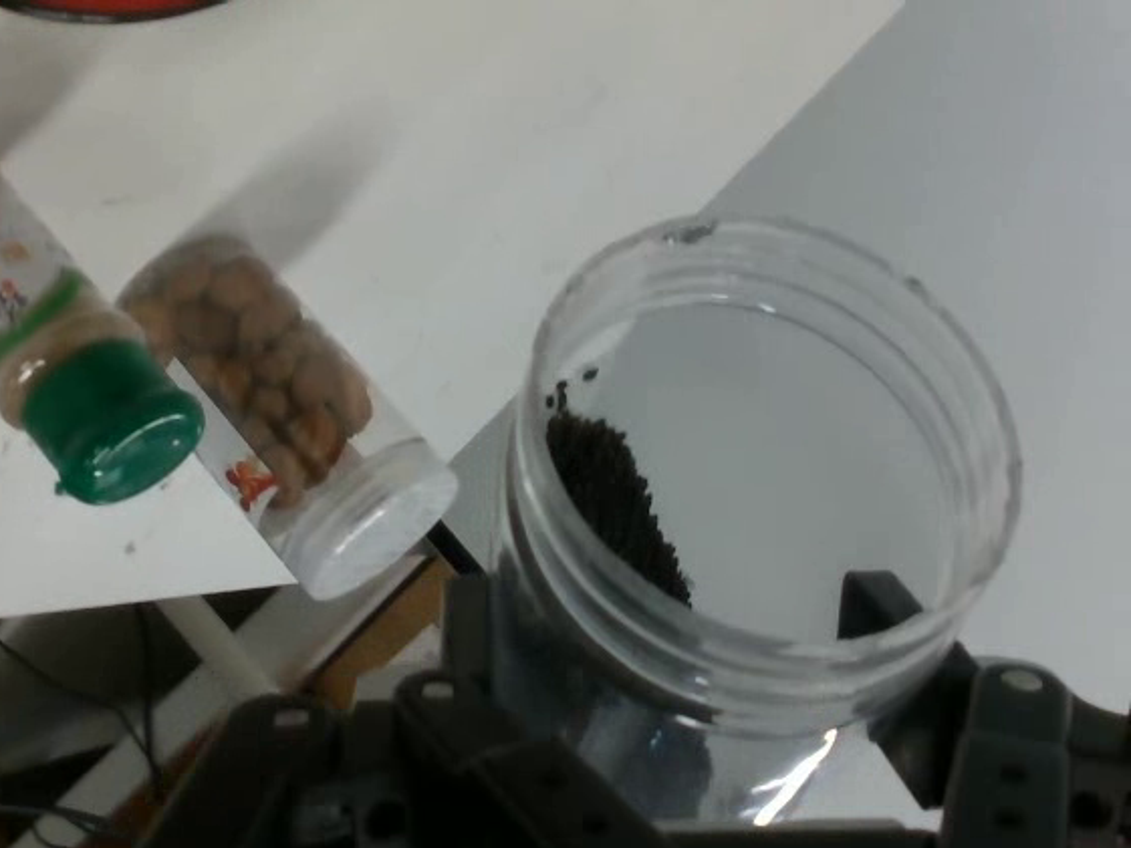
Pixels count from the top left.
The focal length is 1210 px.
- I'm wondering whether the green cap is less wide than 0.05 meters.
- yes
- What distance is the green cap from the camera at? Answer in a sentence.
- Seen from the camera, the green cap lies at a depth of 0.273 meters.
